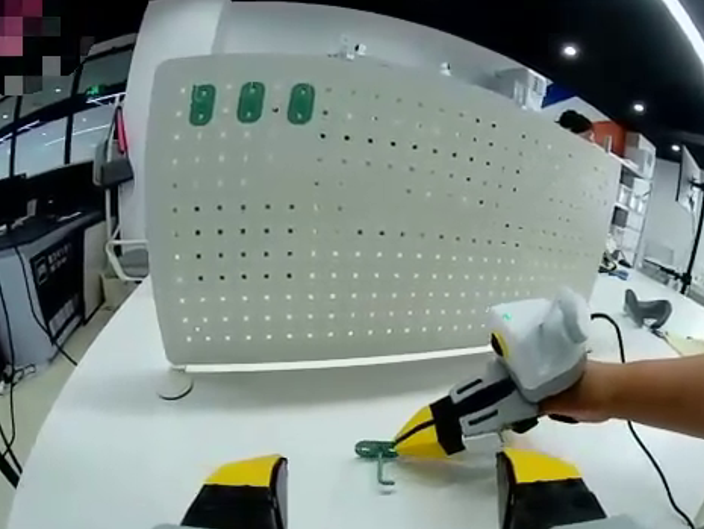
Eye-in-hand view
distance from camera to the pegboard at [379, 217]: 35.9 cm
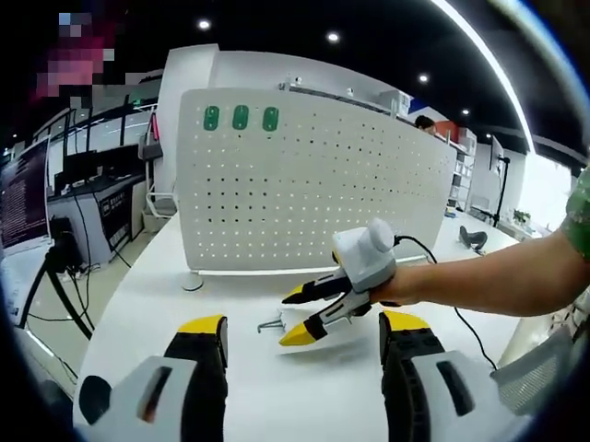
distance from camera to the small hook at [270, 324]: 28.7 cm
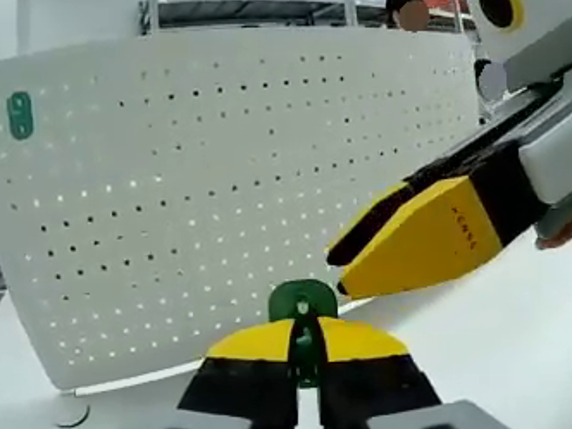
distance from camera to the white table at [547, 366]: 28.5 cm
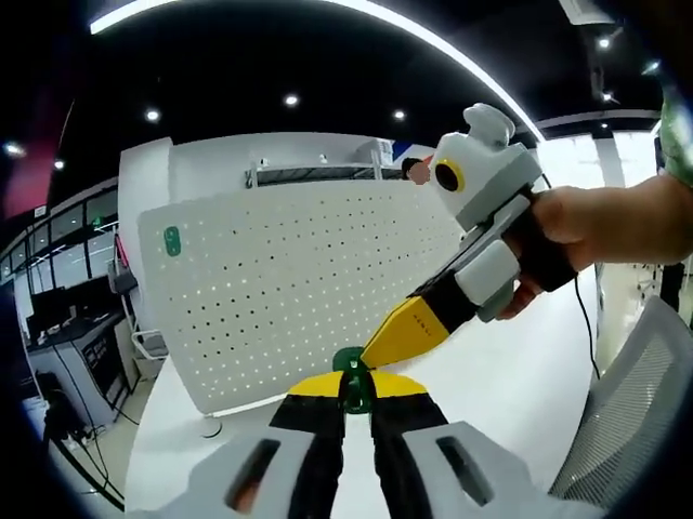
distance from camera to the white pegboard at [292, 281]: 36.8 cm
